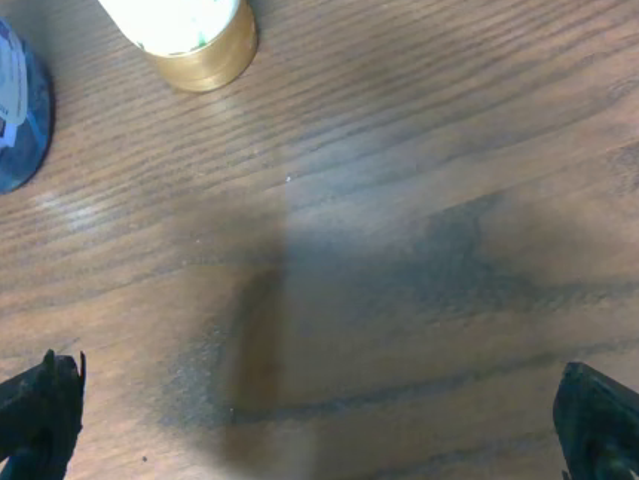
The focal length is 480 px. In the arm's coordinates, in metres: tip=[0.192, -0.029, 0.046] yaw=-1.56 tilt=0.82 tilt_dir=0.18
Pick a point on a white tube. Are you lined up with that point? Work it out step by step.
White tube: at (165, 2)
Spot straight below the gripper: (350, 405)
Error right in the picture ≈ -0.051 m
Error up in the picture ≈ 0.120 m
Picture right, in the arm's axes = (cos(yaw), sin(yaw)) = (cos(-1.56), sin(-1.56)) = (0.011, -1.000)
Picture up, in the arm's axes = (-sin(yaw), cos(yaw)) = (1.000, 0.011)
Move = error right · picture right + error up · picture up = -0.051 · (0.011, -1.000) + 0.120 · (1.000, 0.011) = (0.119, 0.052) m
New position = tip + move = (0.192, -0.029) + (0.119, 0.052) = (0.311, 0.023) m
Length of the move = √(0.119² + 0.052²) = 0.130 m
Lined up (within 0.02 m)? 0.130 ≥ 0.02, so no
